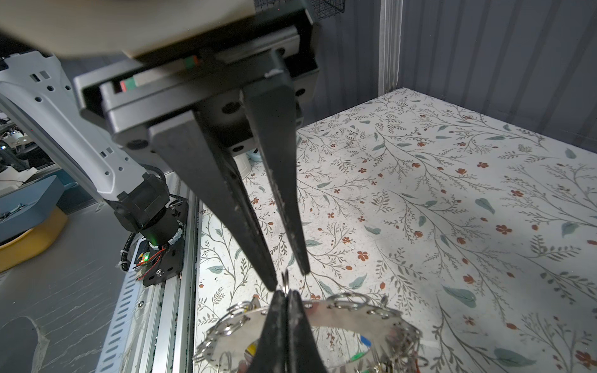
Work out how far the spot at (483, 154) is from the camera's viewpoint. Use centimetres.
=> around 43.4 centimeters
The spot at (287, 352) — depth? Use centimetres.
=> around 6.4 centimeters
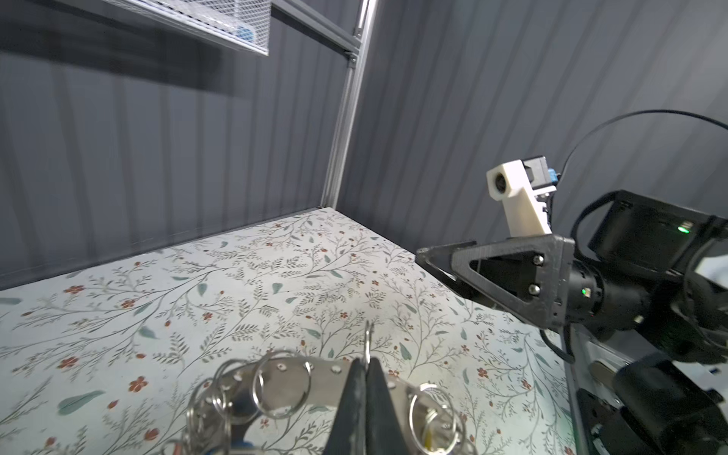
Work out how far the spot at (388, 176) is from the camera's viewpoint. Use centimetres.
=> around 78.5 centimeters
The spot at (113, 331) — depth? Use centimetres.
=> around 32.8 centimeters
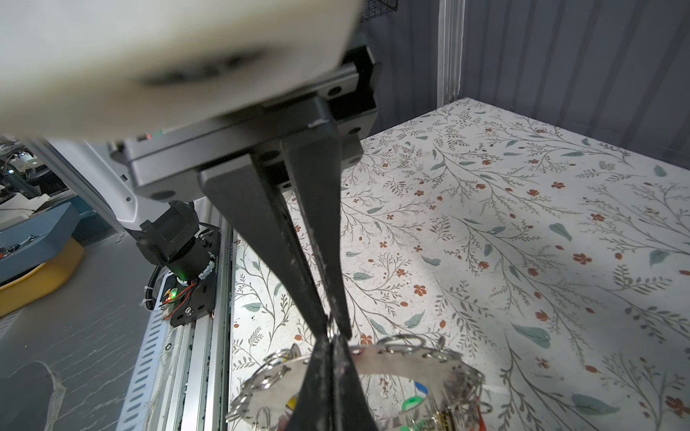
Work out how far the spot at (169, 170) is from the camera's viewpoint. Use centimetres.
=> around 7.8 centimeters
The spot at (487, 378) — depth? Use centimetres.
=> around 24.3 centimeters
